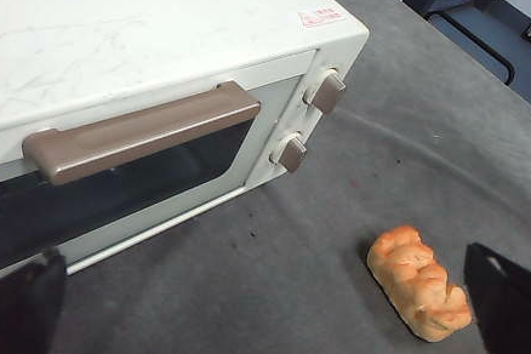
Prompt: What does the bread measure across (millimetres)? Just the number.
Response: 57

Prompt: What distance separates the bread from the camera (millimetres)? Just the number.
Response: 488

